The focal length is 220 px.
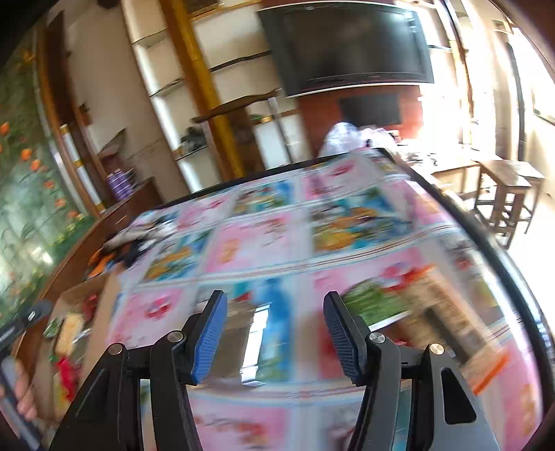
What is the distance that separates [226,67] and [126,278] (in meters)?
1.417

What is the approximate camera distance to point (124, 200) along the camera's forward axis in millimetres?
1239

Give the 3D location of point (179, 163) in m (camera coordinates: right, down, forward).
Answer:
(-0.662, -0.432, 1.312)

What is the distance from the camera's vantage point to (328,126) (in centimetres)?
137.5

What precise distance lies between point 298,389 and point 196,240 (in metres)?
0.311

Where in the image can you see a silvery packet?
(250, 344)

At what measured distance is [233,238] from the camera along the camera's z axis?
340 mm

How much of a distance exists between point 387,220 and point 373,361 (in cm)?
23.0

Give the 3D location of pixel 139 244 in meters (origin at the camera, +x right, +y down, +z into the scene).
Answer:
(-0.293, 0.037, 0.388)

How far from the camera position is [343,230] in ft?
0.913

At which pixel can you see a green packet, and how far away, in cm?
(375, 302), 14.8 cm

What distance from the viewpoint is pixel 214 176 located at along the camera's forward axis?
150.9 cm

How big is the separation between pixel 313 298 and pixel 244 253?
0.429ft

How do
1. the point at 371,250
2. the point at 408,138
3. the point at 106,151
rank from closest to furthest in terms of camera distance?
the point at 371,250, the point at 106,151, the point at 408,138

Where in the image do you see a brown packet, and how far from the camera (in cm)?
(449, 309), 12.0 cm

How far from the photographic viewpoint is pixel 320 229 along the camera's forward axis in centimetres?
29.5

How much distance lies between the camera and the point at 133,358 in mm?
57

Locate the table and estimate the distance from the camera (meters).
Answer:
(264, 242), 0.307 meters

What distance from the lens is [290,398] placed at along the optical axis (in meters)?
0.127

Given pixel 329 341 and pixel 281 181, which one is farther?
pixel 281 181

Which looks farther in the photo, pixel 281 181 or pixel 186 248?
pixel 281 181
